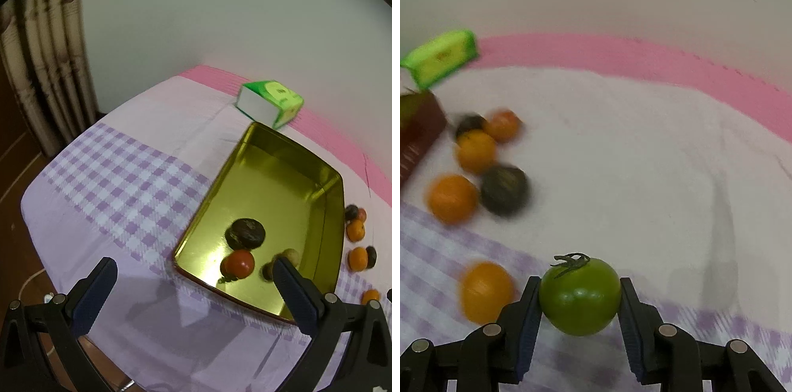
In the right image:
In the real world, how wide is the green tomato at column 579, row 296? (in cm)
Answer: 3.4 centimetres
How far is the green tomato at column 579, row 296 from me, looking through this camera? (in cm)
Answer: 9.1 centimetres
